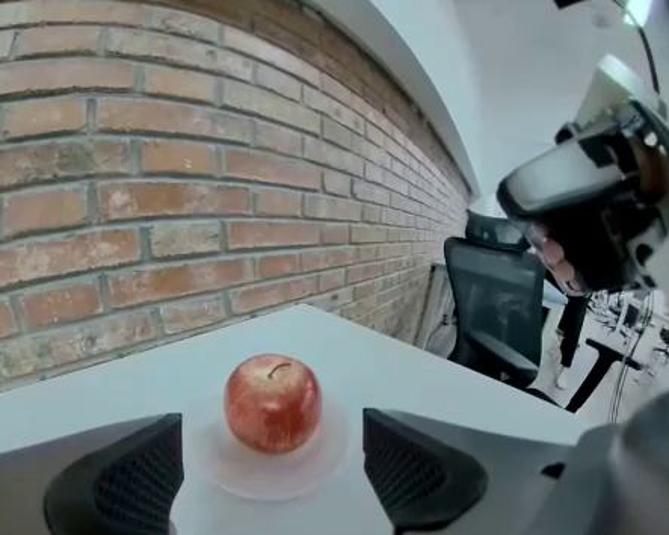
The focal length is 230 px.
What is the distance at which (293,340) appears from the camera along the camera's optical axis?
345 mm

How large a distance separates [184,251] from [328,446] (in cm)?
30.6

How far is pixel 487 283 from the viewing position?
87.1 centimetres

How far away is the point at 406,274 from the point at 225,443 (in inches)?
40.63

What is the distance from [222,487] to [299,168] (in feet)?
1.623

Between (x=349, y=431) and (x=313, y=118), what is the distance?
0.544m

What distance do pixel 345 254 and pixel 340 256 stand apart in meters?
0.020

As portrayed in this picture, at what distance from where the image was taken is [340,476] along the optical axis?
0.448 feet

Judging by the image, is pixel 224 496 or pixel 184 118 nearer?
pixel 224 496

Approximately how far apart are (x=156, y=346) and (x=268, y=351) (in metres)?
0.173

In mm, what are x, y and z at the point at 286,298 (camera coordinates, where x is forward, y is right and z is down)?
(466, -100, 64)

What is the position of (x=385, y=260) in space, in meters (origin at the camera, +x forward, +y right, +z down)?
(0.848, 0.185, -0.026)

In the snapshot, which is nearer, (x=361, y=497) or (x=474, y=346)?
(x=361, y=497)

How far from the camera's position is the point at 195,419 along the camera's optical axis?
0.521 ft

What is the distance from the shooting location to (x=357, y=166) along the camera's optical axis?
0.609 metres

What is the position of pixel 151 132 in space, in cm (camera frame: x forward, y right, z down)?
(22.2, -22.1, -19.2)

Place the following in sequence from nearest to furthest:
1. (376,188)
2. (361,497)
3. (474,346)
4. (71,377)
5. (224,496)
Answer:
(224,496) → (361,497) → (71,377) → (474,346) → (376,188)

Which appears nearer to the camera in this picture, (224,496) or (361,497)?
(224,496)

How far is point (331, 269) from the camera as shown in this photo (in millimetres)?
581

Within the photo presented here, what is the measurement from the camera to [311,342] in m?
0.346

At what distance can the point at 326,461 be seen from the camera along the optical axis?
5.78 inches

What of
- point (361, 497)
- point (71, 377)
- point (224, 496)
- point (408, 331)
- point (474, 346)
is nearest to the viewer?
point (224, 496)

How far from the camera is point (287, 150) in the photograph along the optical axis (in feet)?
1.360
